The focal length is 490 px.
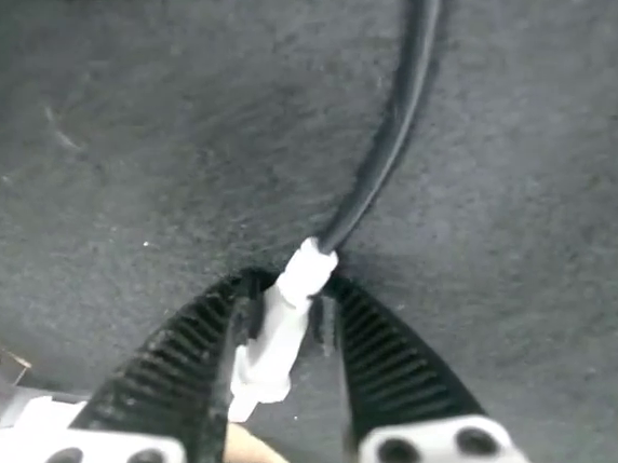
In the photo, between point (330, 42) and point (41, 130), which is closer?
point (330, 42)

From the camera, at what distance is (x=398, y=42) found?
7.4 cm

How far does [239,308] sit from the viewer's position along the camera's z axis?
10.7 cm

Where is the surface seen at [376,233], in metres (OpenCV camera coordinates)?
(0.014, 0.000, 0.100)

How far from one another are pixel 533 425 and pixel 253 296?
8.8cm

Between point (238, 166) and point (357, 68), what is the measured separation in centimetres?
3.0

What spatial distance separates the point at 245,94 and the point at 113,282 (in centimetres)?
6.8

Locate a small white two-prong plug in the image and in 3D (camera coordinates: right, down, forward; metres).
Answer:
(280, 329), at (-0.007, 0.023, 0.113)

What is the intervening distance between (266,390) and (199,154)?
6.0 centimetres

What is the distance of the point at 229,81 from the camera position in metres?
0.082

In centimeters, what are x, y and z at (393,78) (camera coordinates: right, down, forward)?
(1.4, -2.5, 7.8)

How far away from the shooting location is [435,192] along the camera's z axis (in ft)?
0.297

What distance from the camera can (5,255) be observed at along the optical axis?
4.84 inches

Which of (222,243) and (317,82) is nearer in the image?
(317,82)

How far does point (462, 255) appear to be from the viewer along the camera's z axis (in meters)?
0.098

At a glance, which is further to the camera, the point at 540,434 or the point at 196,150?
the point at 540,434

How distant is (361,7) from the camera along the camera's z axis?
7.1 cm

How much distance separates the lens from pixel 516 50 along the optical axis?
72 millimetres
